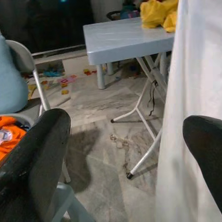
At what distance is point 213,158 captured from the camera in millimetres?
76

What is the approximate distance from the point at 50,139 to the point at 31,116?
92.1 cm

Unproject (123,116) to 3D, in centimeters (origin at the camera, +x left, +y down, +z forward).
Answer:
(-9.3, 4.4, 139.7)

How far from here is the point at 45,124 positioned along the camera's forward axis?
8.1cm

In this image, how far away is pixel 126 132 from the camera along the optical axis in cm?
132.7

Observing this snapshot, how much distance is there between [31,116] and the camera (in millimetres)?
921

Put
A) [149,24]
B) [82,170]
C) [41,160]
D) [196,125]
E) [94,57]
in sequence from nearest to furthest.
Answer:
[41,160]
[196,125]
[94,57]
[149,24]
[82,170]

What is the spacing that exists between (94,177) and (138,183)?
247 millimetres

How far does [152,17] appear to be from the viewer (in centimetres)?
72.5

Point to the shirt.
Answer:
(209, 70)

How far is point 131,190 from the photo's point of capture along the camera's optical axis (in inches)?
37.35

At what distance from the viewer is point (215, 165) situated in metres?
0.07

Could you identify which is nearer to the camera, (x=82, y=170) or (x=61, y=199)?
(x=61, y=199)

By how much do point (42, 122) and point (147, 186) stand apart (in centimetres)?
97.6

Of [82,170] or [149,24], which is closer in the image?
[149,24]

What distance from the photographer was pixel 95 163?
44.62 inches

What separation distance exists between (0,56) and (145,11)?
2.381ft

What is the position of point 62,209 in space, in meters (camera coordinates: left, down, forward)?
(0.165, 0.333, 0.639)
